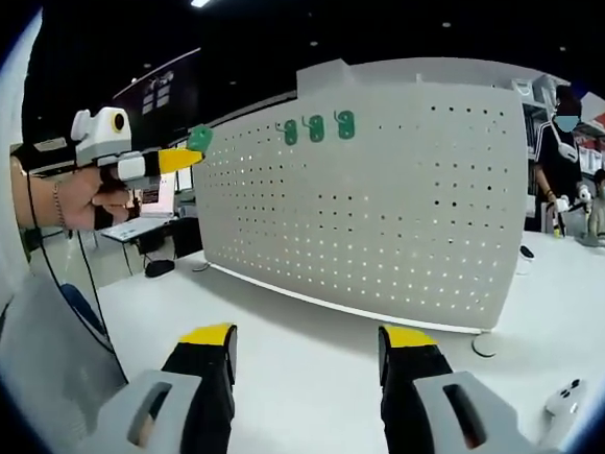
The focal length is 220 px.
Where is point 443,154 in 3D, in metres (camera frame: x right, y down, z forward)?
(0.186, -0.095, 0.237)

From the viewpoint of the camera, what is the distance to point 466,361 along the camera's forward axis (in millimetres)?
203

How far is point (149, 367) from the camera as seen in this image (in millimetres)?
220

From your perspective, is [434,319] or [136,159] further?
[434,319]

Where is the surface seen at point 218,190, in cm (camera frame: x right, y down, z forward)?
(-20.3, -8.8, 50.3)

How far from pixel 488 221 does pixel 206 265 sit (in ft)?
2.227

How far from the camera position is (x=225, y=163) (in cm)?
46.8

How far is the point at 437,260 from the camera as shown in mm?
273

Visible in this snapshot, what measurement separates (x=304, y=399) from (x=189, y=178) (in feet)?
18.228

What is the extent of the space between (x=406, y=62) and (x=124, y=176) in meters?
3.181

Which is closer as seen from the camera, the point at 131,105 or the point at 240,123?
the point at 240,123

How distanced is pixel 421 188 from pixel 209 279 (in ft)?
1.701

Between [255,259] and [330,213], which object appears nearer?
[330,213]

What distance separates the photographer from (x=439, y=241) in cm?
26.7

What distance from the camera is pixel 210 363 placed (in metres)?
0.063

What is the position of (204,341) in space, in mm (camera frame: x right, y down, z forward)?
(-42, 50, 80)

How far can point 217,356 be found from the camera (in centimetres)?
6.9

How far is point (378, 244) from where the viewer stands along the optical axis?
0.320 meters

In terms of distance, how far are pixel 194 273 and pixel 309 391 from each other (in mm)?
463

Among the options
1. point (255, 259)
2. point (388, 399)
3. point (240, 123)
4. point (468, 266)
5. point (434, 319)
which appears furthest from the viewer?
point (255, 259)

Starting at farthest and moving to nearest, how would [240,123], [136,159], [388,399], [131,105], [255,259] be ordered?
[131,105] > [255,259] > [240,123] > [136,159] > [388,399]

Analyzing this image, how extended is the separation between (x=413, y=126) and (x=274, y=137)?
0.784 ft

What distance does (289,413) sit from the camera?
0.182 meters
